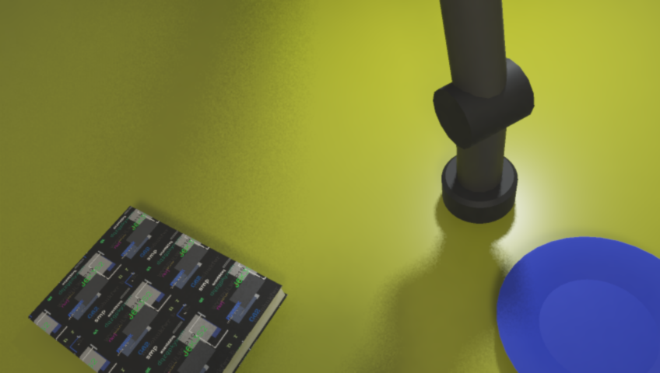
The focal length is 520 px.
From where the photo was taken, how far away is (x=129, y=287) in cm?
51.1

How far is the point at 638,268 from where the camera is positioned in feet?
1.406

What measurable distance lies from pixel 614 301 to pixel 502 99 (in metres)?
0.194

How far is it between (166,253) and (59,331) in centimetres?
12.1

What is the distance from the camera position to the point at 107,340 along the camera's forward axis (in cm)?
48.0

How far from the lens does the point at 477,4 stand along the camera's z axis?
341 millimetres

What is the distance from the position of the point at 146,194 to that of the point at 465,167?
0.369 metres

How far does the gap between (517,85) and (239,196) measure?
32.0 cm

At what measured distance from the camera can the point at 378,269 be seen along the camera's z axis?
19.32 inches

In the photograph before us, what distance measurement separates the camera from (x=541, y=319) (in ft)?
1.406

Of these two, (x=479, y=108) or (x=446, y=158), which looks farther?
(x=446, y=158)

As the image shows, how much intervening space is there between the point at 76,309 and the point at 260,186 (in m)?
0.221

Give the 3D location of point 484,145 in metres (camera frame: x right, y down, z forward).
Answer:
(0.127, -0.034, 0.427)

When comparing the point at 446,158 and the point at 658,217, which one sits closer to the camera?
the point at 658,217

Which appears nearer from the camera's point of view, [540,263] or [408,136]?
[540,263]

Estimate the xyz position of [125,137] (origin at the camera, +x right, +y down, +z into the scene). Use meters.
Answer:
(-0.268, -0.064, 0.679)

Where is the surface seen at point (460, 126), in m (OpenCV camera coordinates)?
(0.102, -0.047, 0.404)

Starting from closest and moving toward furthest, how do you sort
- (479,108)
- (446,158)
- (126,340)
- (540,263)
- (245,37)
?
(479,108) < (540,263) < (126,340) < (446,158) < (245,37)

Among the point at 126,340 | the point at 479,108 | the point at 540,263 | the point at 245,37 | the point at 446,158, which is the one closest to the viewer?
the point at 479,108

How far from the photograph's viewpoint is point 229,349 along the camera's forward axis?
17.74 inches

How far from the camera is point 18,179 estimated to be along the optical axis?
0.672m

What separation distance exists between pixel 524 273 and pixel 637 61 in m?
0.311

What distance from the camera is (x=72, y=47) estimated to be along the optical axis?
2.762 ft
